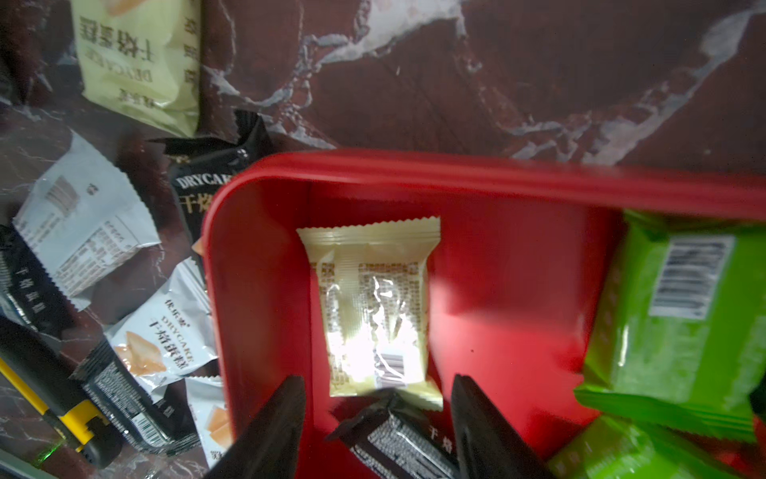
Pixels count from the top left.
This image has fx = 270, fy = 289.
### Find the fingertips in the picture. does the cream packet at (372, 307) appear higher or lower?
In the picture, the cream packet at (372, 307) appears higher than the fingertips.

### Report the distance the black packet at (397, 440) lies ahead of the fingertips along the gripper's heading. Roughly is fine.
I'd say 1 centimetre.

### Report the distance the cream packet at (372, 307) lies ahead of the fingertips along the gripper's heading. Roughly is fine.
I'd say 2 centimetres.

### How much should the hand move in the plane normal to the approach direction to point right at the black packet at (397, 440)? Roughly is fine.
It's 1 centimetre to the right and 5 centimetres down.

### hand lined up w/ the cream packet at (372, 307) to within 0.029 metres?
Yes.

